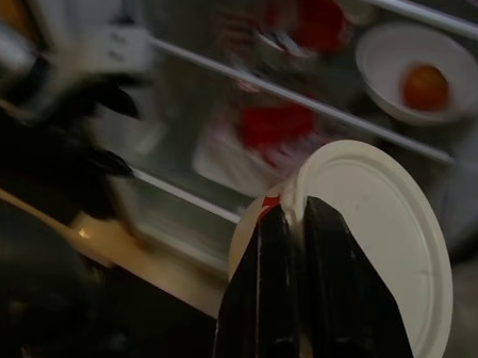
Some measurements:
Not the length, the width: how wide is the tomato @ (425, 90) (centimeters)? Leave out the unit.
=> 5.5
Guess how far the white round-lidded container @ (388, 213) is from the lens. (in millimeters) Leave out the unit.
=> 152
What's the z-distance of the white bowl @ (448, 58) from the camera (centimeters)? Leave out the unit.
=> 55.2
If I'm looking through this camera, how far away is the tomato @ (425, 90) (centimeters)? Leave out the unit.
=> 52.3
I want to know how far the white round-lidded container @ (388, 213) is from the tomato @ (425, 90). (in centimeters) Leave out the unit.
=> 41.0
